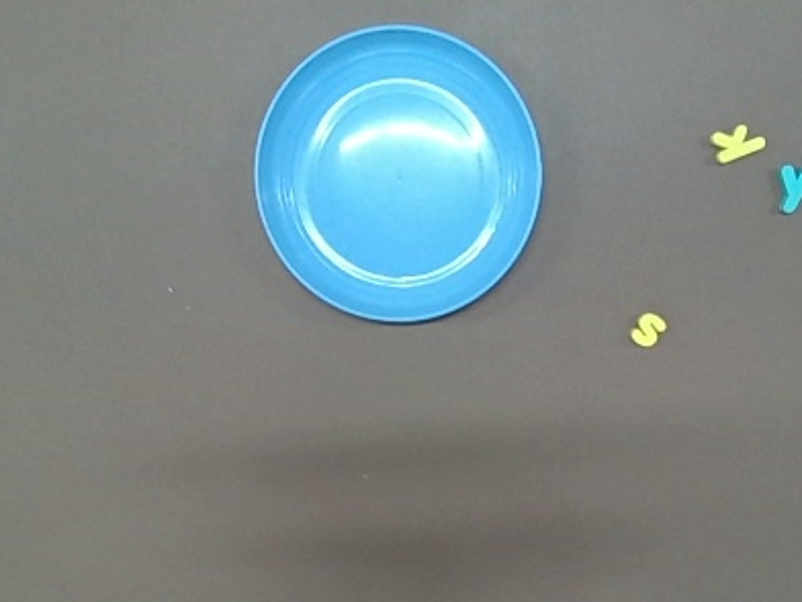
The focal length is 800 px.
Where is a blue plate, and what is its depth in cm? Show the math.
Pixel: (395, 166)
Endpoints: (398, 25), (398, 320)
Apparent size = 320 − 25 = 295 px
True size ≈ 19.7 cm
Distance = focal length × true size / apparent size = 800 × 19.7 / 295 = 53.4 cm
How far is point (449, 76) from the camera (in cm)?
54.1
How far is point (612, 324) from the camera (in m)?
0.58
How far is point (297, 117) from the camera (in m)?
0.55
